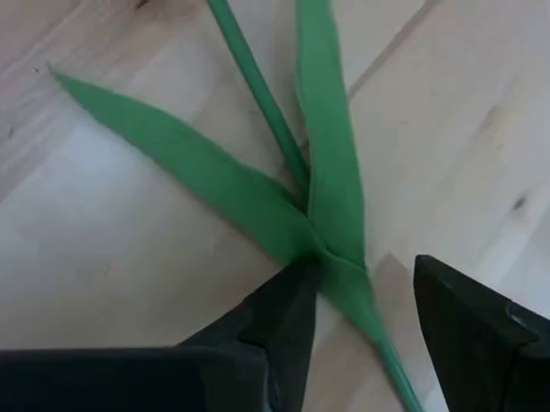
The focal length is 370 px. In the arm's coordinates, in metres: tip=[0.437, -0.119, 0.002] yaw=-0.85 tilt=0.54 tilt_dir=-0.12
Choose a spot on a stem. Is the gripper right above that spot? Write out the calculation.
Stem: at (355, 300)
Where the gripper would land: (364, 274)
Offset right in the picture ≈ -0.004 m
Offset up in the picture ≈ -0.007 m
Picture right, in the arm's axes = (cos(yaw), sin(yaw)) = (cos(-0.85), sin(-0.85)) = (0.660, -0.751)
Picture up, in the arm's axes = (-sin(yaw), cos(yaw)) = (0.751, 0.660)
Move = offset right * picture right + offset up * picture up = -0.004 * (0.660, -0.751) + (-0.007) * (0.751, 0.660) = (-0.008, -0.002) m
New position = tip + move = (0.437, -0.119) + (-0.008, -0.002) = (0.429, -0.121) m
Length of the move = sqrt((-0.008)^2 + (-0.002)^2) = 0.008 m
Lined up (within 0.02 m)? 0.008 < 0.02, so yes
